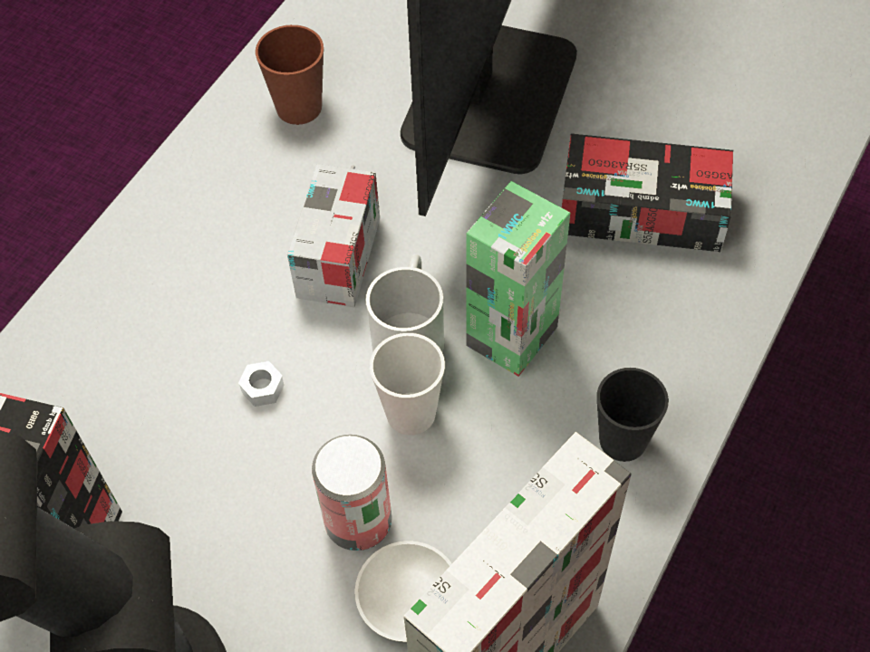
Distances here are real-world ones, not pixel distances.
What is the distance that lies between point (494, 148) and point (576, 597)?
0.593 metres

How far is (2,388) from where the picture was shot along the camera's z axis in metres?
1.314

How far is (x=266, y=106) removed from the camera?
151.6 centimetres

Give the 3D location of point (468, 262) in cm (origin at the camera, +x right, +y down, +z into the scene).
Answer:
(3.1, -6.1, 119.6)

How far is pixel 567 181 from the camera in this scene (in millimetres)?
1361

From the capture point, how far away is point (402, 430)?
1265 millimetres

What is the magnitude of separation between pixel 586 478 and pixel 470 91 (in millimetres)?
581

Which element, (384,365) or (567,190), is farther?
(567,190)

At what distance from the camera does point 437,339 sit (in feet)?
4.214

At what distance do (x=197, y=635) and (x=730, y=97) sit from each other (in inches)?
34.51

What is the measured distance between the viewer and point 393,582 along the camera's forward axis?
118.6 cm

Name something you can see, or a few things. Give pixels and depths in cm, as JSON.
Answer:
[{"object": "monitor", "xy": [501, 97], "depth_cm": 150.2}]

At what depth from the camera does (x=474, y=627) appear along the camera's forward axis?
2.862 feet

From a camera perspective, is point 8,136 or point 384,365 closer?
point 384,365

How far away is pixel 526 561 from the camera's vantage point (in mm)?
897

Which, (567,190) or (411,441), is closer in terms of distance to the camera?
(411,441)

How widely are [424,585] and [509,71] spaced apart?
2.151ft

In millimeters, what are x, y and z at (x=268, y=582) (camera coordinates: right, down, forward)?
(-158, 243, 1193)
